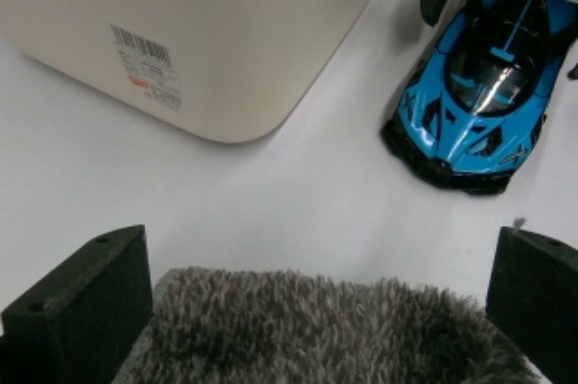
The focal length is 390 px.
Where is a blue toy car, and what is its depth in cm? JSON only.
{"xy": [461, 129], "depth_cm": 18.6}
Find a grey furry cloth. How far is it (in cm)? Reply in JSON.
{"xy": [283, 352], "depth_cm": 11.5}
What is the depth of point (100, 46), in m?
0.16
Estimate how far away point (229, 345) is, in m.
0.12
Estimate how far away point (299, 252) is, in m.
0.18
